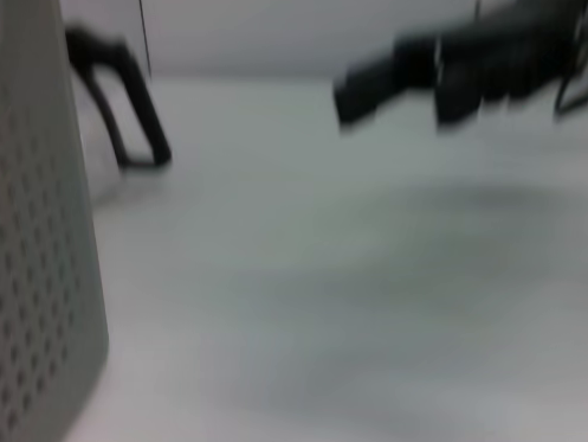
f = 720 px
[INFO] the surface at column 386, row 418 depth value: 31 cm.
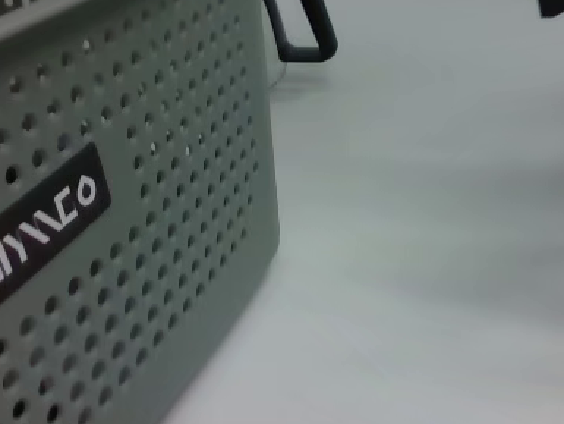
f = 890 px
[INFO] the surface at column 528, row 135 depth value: 50 cm.
